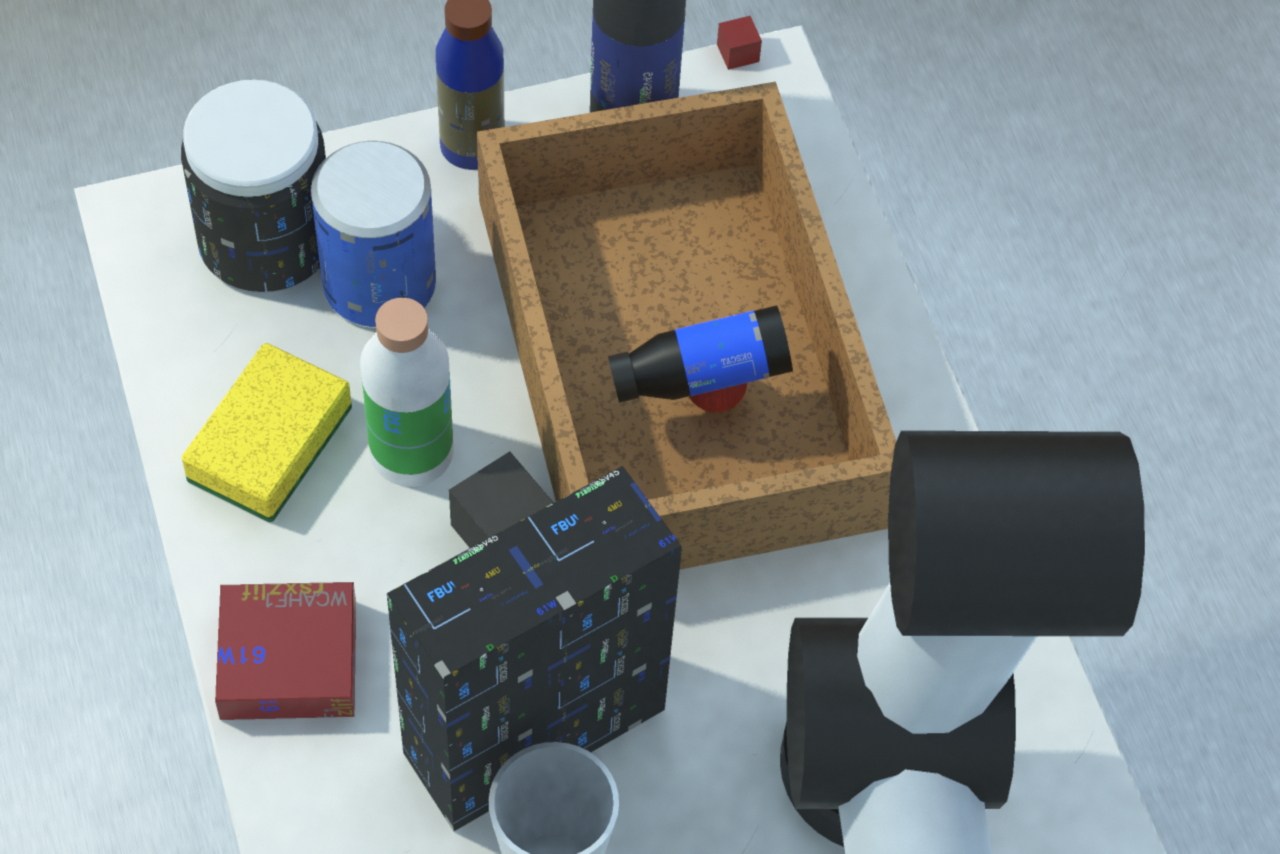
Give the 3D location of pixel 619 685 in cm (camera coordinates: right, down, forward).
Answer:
(-1.2, 14.7, 148.0)

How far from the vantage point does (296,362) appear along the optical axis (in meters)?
1.634

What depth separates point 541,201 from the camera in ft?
5.703

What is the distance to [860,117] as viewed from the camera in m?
2.776

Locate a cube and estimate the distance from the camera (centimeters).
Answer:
(494, 500), 157.1 centimeters

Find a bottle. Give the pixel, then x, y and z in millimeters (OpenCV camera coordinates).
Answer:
(468, 80), at (-110, -223, 1671)

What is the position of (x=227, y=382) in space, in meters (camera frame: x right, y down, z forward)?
(-0.263, -0.028, 1.661)

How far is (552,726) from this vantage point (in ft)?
4.821

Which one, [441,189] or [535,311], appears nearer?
[535,311]

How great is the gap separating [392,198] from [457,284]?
0.117 m

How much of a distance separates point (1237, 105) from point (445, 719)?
5.534 feet

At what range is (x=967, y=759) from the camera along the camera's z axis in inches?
45.26

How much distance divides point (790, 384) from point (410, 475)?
0.829 ft

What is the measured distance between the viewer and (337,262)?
1.629 meters

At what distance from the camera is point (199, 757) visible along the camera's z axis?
2.371 m

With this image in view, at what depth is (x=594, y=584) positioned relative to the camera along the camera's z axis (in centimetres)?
136.2

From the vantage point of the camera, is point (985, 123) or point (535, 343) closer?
point (535, 343)

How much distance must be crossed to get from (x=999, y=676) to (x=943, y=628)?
0.058 m

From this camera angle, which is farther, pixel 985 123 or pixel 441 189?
pixel 985 123
